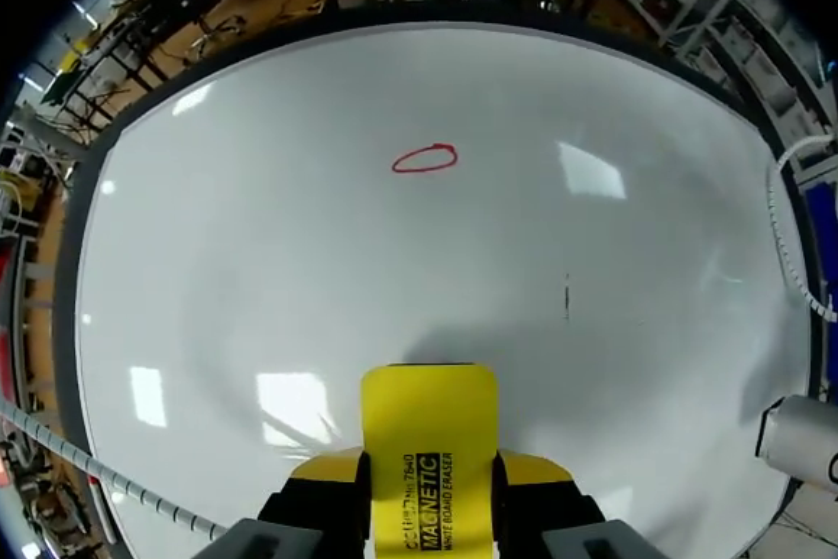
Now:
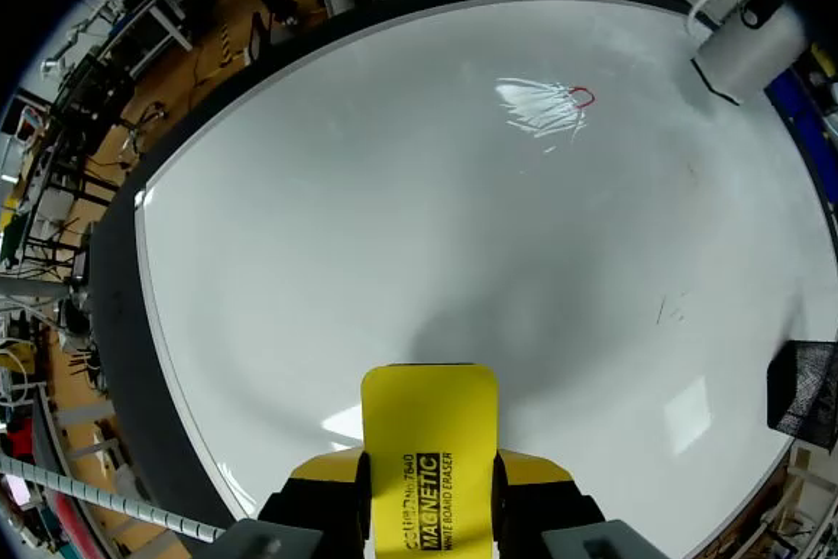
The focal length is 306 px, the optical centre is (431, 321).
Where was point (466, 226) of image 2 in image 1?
[223, 277]
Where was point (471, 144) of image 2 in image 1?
[267, 196]
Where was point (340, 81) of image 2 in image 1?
[238, 99]
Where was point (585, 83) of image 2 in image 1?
[460, 140]
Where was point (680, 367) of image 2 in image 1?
hidden
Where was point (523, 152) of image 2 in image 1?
[303, 217]
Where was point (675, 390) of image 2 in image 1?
hidden
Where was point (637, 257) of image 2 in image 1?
hidden
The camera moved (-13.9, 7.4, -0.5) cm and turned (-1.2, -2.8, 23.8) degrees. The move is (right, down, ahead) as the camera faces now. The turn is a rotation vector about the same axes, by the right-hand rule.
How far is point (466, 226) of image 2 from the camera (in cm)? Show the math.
Same point in image 1: (223, 277)
Lens distortion: too large to triangulate
Estimated depth ~ 16.4 cm
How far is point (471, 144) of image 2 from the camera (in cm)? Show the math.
Same point in image 1: (267, 196)
Lens distortion: too large to triangulate
Estimated depth ~ 16.4 cm
